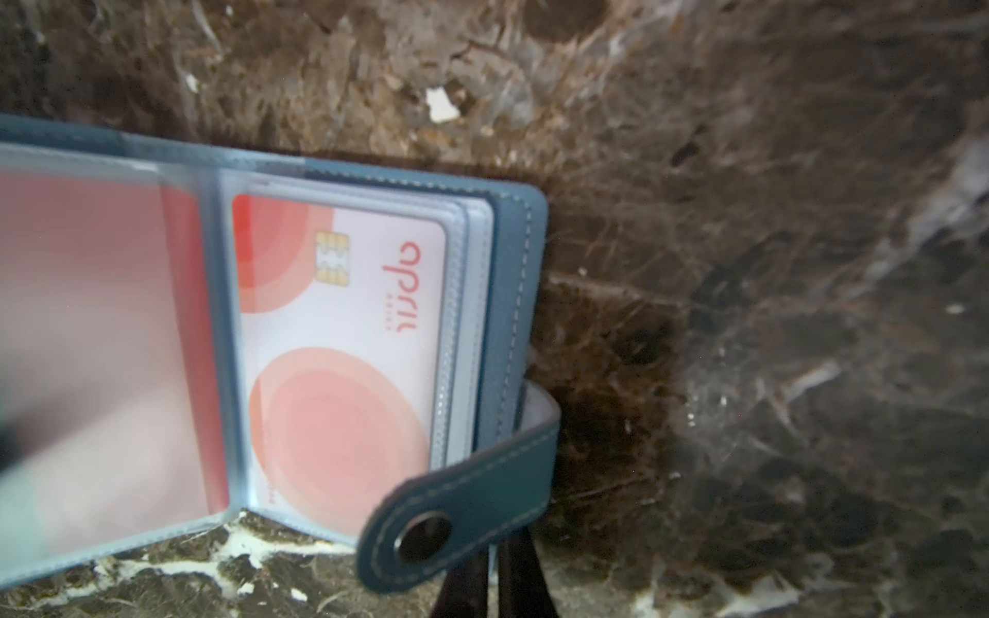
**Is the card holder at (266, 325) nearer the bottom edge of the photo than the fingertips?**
no

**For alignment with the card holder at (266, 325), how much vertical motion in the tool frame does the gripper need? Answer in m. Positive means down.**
-0.048

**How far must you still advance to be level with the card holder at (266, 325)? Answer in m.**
0.016

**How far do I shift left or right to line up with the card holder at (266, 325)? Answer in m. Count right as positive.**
-0.055

